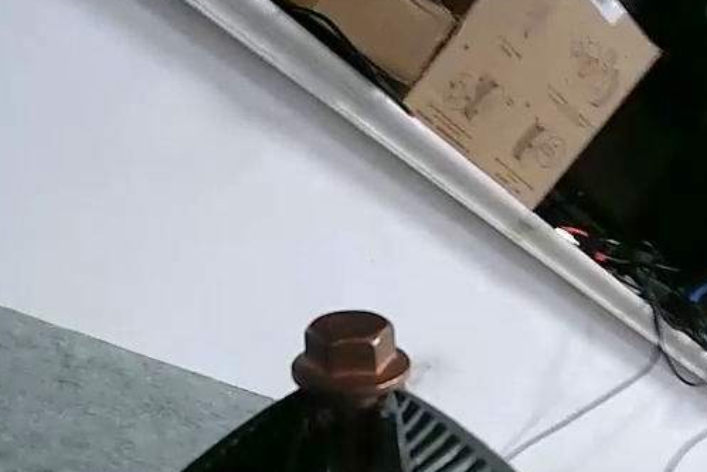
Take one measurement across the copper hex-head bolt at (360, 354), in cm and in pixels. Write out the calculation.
Real size ≈ 2.0 cm
Edge pixels: (302, 354), (404, 354)
Size in the image = 404 - 302 = 102 px
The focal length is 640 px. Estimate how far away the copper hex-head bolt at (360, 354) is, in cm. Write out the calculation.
Distance = focal length × real size / size in the image = 640 × 2.0 / 102 = 12.5 cm
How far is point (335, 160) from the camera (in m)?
0.506
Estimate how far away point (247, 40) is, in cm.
42.8
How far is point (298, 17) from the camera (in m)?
0.451
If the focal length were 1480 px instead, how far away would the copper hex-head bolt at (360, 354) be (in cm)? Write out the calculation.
Distance = focal length × real size / size in the image = 1480 × 2.0 / 102 = 29.0 cm
